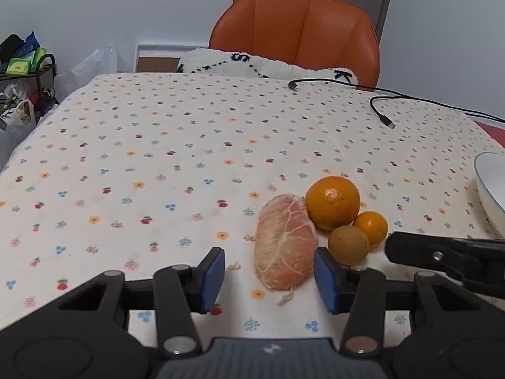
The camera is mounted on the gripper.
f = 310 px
(1) Tell me the distance from the viewpoint to the brownish round fruit at x=347, y=241. Roughly is fine. Don't use digits.
Solution: seventeen centimetres
(2) Would you mind estimating how wide the peeled pomelo segment at x=287, y=241 is? Roughly is fine. Don't use digits.
Solution: four centimetres
